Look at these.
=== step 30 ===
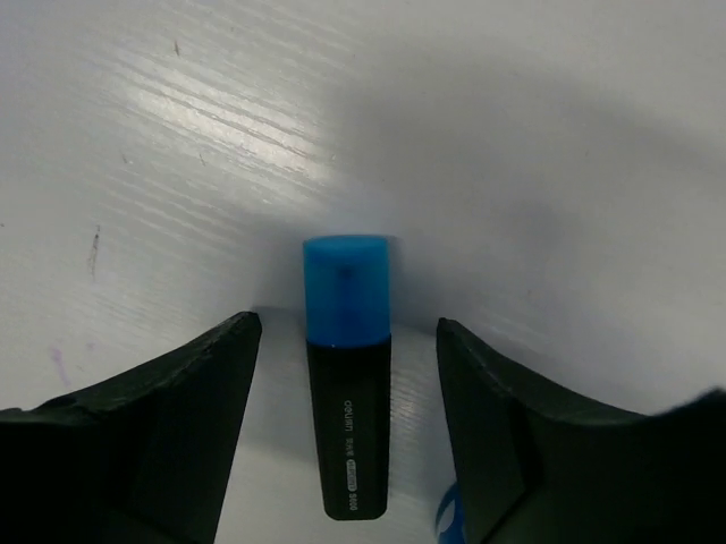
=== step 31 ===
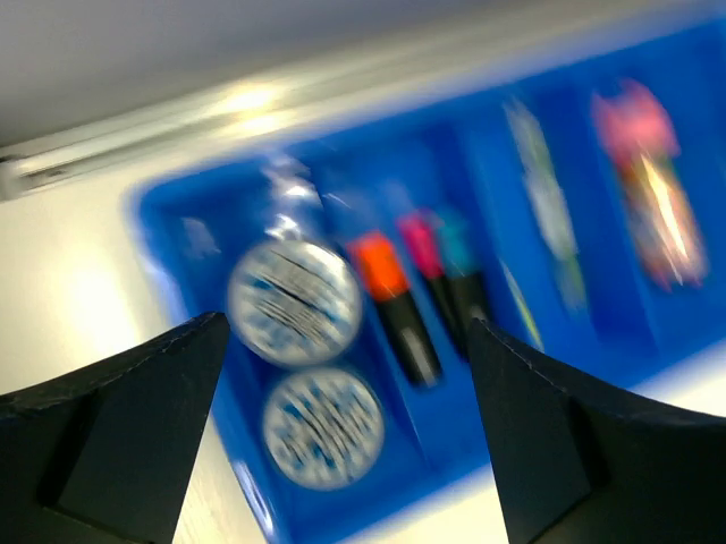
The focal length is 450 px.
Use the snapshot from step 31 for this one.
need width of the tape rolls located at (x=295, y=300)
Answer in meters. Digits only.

0.065

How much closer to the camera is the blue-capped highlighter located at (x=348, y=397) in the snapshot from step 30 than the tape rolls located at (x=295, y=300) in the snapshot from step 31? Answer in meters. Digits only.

0.076

